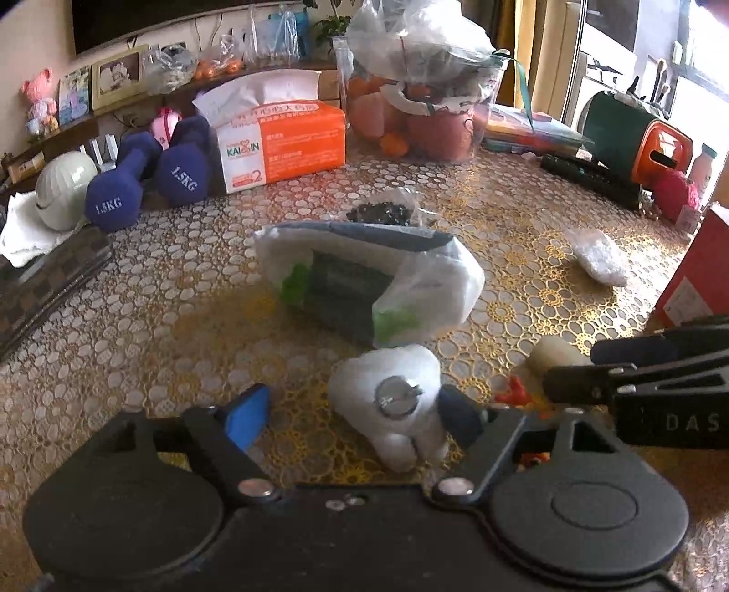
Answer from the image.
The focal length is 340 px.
### Jaw opening for the white tooth-shaped toy, in centimeters? Reply in plain English.
My estimate is 4.1 cm.

### Report the point-to-point distance between the desk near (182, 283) and the white tooth-shaped toy near (387, 401). (Unit: centimeters) Reply in plain English.
17.1 cm

